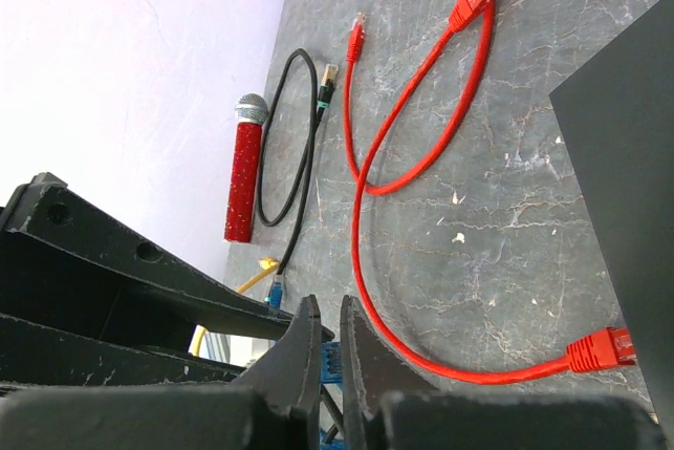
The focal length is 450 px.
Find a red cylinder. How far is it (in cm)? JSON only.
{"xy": [240, 207], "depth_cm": 68.6}
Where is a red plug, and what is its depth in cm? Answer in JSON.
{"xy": [601, 350], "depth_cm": 16.0}
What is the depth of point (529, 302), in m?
0.210
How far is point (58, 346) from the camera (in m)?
0.149
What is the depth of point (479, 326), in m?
0.238
